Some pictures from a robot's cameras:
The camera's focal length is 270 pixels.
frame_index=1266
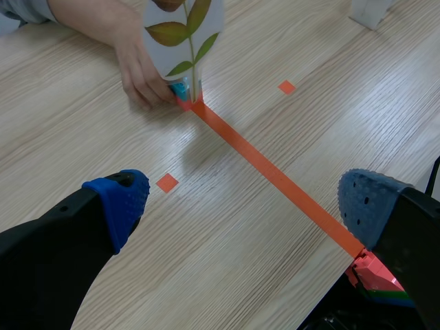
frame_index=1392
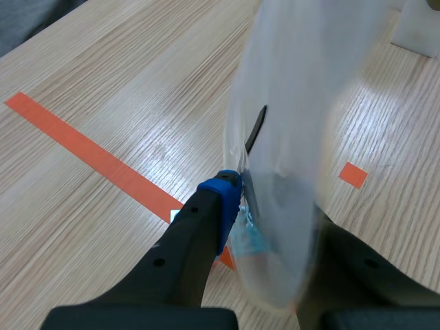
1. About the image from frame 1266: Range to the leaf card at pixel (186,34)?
24.4 cm.
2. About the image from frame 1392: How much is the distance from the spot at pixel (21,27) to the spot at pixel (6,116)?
21.8 cm.
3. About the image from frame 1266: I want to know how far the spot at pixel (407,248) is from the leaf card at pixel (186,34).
23.8 cm.
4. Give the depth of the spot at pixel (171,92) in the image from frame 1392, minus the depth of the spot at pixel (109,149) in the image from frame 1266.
-6.3 cm.
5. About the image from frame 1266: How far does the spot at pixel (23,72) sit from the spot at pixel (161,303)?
39.9 cm.
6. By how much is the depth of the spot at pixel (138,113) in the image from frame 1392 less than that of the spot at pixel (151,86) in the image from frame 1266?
6.9 cm.
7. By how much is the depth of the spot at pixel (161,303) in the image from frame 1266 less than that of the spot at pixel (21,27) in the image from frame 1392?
13.1 cm.
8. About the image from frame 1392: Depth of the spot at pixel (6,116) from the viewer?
28.2 cm.
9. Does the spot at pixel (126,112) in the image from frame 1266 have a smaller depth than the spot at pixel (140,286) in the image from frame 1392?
No.
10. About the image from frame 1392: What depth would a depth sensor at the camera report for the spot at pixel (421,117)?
26.5 cm.
